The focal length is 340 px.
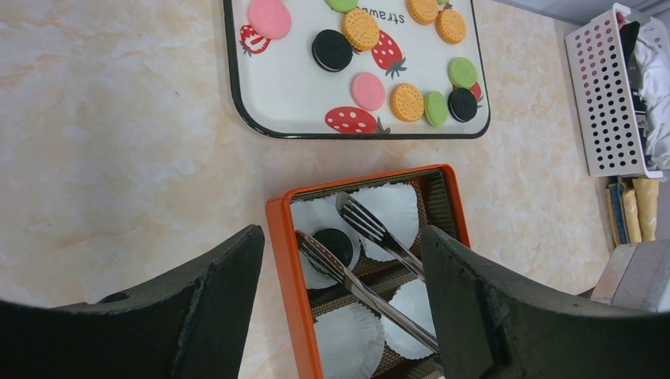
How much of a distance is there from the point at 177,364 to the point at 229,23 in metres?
0.332

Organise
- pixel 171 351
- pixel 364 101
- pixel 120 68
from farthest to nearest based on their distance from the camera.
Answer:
pixel 364 101, pixel 120 68, pixel 171 351

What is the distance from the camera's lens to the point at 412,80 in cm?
43.8

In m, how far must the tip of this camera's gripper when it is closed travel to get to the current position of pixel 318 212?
0.199

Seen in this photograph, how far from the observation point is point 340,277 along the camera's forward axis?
0.333 m

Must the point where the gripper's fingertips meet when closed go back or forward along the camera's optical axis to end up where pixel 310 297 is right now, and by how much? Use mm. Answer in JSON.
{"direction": "forward", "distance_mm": 175}

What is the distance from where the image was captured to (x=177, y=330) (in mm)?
74

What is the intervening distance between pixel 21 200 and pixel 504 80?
59.6 cm

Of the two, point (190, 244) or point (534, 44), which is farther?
point (534, 44)

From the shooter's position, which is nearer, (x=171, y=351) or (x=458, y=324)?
(x=171, y=351)

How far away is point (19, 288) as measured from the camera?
242 millimetres

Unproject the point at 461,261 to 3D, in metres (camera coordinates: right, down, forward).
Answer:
(0.036, 0.022, 0.103)

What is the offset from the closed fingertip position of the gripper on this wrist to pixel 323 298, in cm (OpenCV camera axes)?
(-1.7, 8.5, 17.5)

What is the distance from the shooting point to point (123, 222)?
10.87 inches

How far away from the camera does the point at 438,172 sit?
0.390m

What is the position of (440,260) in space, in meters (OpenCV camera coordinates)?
(0.035, 0.025, 0.120)

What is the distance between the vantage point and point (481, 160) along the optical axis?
1.591 feet

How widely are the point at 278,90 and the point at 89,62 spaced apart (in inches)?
6.32

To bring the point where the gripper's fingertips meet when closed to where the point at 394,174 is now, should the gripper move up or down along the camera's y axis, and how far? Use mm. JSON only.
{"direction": "up", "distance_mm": 34}

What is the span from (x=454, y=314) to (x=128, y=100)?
30.6 cm

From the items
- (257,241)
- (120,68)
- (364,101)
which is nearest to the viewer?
(257,241)

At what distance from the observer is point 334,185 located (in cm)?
32.1

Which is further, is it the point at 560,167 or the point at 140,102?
the point at 560,167

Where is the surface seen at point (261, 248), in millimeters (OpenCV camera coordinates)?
(-35, 26, 149)

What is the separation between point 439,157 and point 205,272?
0.398 meters

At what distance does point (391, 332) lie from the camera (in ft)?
1.179

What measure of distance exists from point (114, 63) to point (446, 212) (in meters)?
0.355
